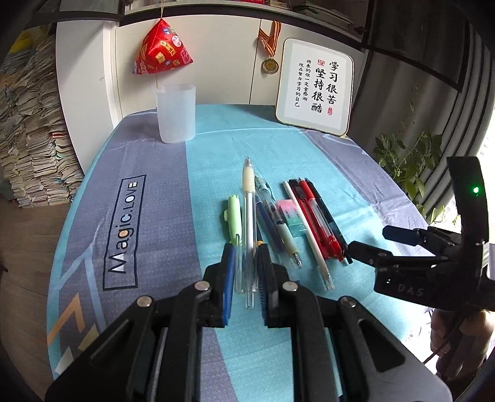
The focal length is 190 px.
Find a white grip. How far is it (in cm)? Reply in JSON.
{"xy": [248, 185], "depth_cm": 15.2}
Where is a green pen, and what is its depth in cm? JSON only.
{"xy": [234, 213], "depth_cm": 19.8}
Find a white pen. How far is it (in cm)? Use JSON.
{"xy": [312, 238], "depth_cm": 19.2}
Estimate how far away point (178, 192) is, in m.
0.224
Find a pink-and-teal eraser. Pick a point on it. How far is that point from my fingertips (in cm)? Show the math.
Where the fingertips would meet: pixel (248, 251), depth ≈ 13.1 cm
Pink-and-teal eraser: pixel (290, 213), depth ≈ 20.8 cm
Ahead = object depth - fingertip depth = 20.8 - 13.1 = 7.7 cm
Right of the fingertips ≈ 4.7 cm
Down from the fingertips ≈ -2.2 cm
Straight-line distance = √(ahead² + right² + down²) = √(7.7² + 4.7² + (-2.2)²) = 9.3 cm
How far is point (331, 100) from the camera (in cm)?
38.7
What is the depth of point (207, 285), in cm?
7.9
